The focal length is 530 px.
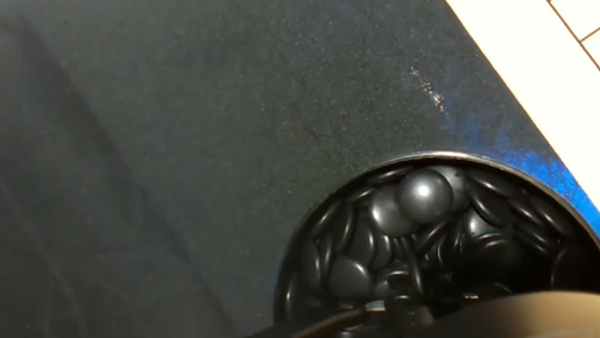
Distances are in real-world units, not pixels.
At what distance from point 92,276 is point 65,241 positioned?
0.081 feet

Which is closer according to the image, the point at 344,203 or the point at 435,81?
the point at 344,203

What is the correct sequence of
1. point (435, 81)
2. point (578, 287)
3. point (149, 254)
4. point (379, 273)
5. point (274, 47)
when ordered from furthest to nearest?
point (149, 254), point (274, 47), point (435, 81), point (379, 273), point (578, 287)

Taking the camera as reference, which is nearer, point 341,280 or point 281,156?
point 341,280

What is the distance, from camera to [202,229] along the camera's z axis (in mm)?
275

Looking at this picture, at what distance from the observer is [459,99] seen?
0.786 ft

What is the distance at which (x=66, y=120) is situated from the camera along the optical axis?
29.5cm

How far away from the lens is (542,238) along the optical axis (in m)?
0.187

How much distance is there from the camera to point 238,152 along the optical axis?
269 millimetres

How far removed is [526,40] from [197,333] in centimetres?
21.5

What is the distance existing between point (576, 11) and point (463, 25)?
0.048 m

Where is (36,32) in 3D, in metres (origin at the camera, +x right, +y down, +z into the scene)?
(-0.144, -0.075, 0.298)

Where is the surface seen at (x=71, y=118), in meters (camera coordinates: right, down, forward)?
(-0.123, -0.027, 0.294)

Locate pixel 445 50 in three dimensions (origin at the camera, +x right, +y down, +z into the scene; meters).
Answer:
(0.067, -0.055, 0.241)

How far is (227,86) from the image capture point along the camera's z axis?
0.885ft

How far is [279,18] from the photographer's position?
26.2 cm

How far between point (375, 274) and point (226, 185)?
9.6cm

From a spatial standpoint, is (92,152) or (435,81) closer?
(435,81)

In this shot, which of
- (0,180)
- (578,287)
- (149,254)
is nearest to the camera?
(578,287)

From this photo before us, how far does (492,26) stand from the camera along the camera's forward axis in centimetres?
23.5

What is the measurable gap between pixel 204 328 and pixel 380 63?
161 millimetres

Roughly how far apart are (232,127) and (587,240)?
0.552ft

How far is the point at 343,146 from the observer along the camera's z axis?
255 mm
